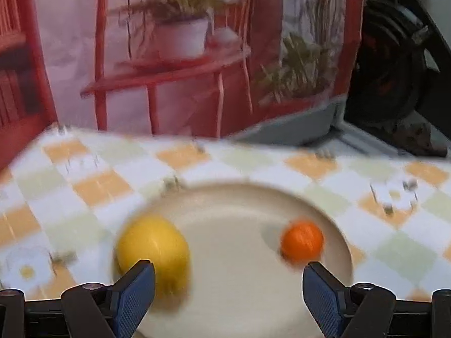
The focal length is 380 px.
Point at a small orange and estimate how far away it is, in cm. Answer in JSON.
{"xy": [303, 240], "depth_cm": 31.4}
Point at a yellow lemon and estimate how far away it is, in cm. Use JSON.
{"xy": [151, 238], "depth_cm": 27.9}
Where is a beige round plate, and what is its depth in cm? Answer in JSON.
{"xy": [241, 313], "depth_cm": 28.1}
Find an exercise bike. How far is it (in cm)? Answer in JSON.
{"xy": [393, 82], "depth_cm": 127.7}
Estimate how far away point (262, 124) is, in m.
1.140
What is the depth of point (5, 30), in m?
0.554
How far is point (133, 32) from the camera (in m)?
0.736
